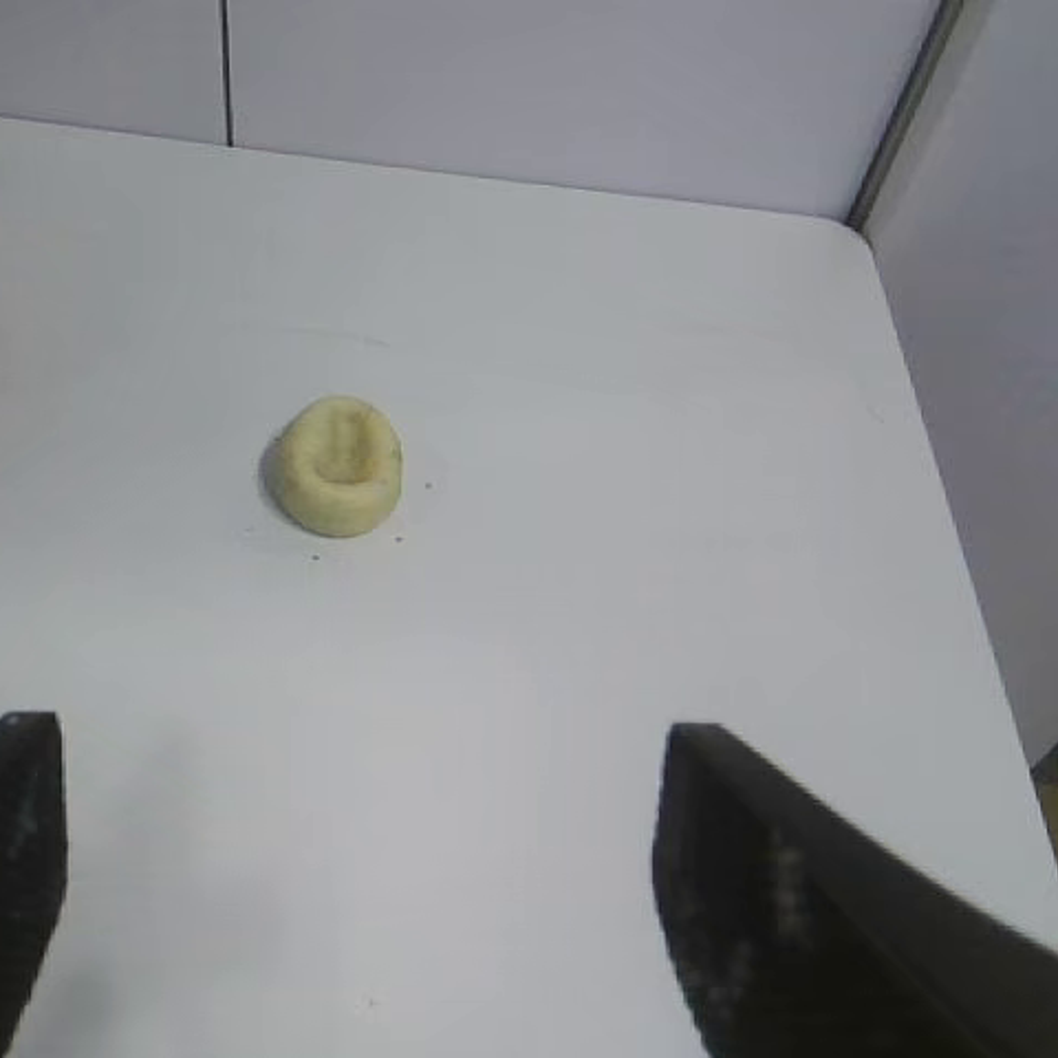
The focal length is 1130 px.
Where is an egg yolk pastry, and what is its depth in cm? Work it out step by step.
Location: (336, 466)
Endpoints: (290, 518), (390, 418)
Apparent size = sqrt((390 - 290)**2 + (518 - 418)**2) = 141 px
Actual size ~ 6.1 cm
Depth = focal length * actual size / apparent size = 1130 * 6.1 / 141 = 48.9 cm
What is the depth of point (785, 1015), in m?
0.092
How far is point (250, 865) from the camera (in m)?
0.373
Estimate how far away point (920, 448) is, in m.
0.544
